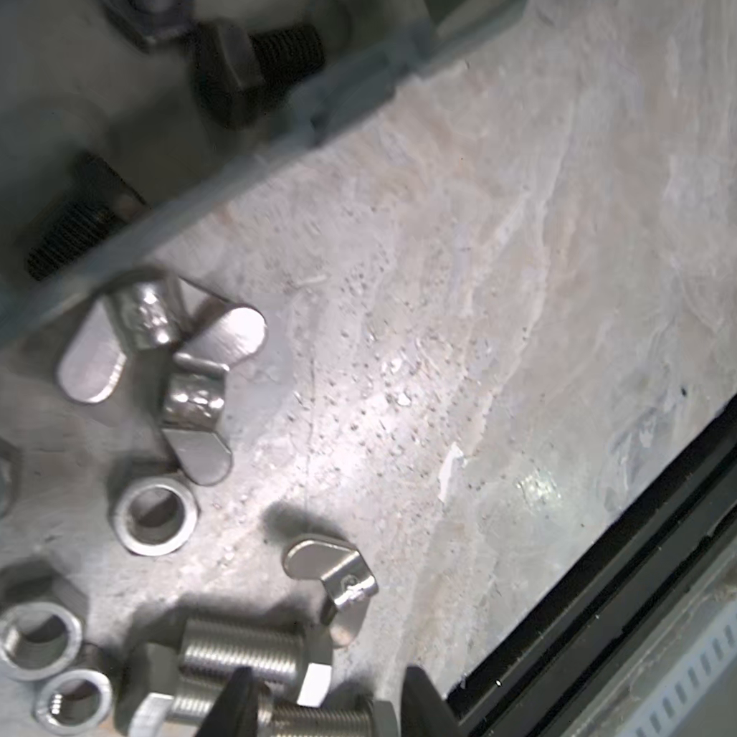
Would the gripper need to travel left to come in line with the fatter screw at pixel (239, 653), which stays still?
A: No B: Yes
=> B
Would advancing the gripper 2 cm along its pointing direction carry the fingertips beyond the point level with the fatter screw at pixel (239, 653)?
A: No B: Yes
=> A
